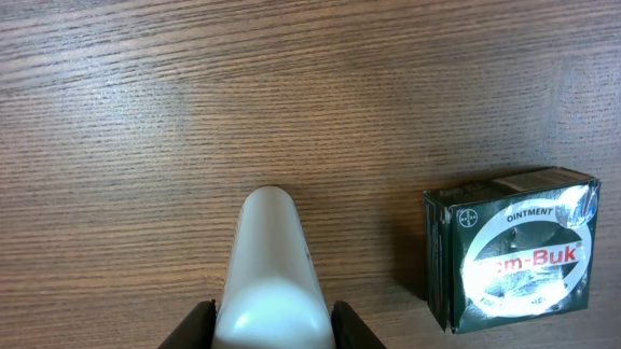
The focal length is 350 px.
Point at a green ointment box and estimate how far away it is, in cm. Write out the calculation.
Location: (509, 250)
Edges: (500, 177), (529, 319)
Apparent span = √((529 − 500)² + (319 − 177)²) = 145 px
Actual span ≈ 6.6 cm
Depth = focal length × actual span ÷ apparent span = 350 × 6.6 ÷ 145 = 15.9 cm
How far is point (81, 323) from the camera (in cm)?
18.3
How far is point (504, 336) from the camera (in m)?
0.191
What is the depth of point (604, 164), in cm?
16.6
